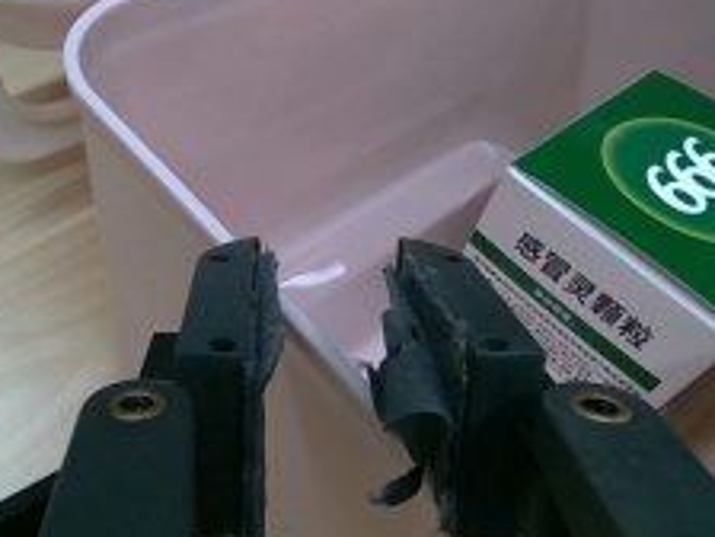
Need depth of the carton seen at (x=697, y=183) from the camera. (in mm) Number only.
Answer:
218
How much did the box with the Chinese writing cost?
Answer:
I can't tell from the photo.
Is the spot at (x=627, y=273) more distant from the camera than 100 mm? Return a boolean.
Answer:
True
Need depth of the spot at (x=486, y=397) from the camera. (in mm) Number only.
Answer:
77
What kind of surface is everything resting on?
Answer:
It looks like a light surface with a wood-grain pattern.
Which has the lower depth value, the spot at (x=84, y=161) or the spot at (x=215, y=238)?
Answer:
spot at (x=215, y=238)
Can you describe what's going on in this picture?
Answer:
Two dark gripper fingers with worn, peeling pads are positioned over the rim of a pale pink plastic bin. A green and white box with Chinese writing sits on the right, and part of another pale container shows at the upper left.
